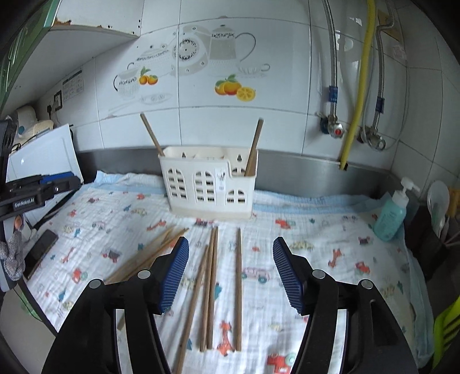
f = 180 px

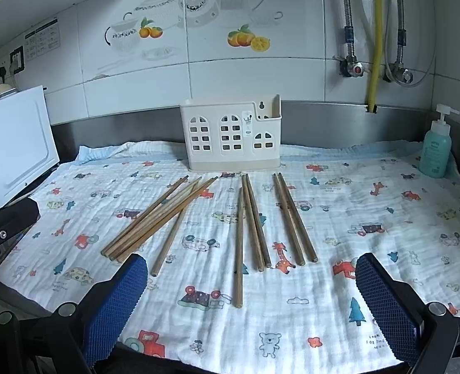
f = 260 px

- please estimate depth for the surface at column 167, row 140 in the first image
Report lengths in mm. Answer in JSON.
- {"value_mm": 472}
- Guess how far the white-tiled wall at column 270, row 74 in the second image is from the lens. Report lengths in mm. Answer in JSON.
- {"value_mm": 565}
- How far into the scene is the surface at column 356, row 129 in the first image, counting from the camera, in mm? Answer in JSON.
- {"value_mm": 343}
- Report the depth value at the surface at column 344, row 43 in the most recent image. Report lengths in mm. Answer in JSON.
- {"value_mm": 498}
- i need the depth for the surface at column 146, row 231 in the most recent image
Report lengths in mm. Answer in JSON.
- {"value_mm": 356}
